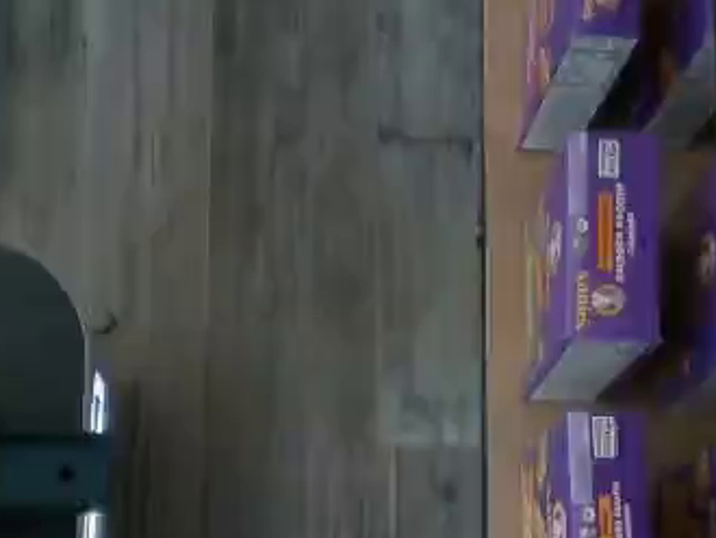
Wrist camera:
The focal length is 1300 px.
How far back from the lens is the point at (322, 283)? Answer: 1090 mm
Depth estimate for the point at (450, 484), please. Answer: 1045 mm
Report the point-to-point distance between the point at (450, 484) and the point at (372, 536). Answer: 76 mm
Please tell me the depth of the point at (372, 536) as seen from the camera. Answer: 1035 mm
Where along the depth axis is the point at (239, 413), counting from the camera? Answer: 1062 mm
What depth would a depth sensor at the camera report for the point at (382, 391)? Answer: 1065 mm
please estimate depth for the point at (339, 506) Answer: 1041 mm
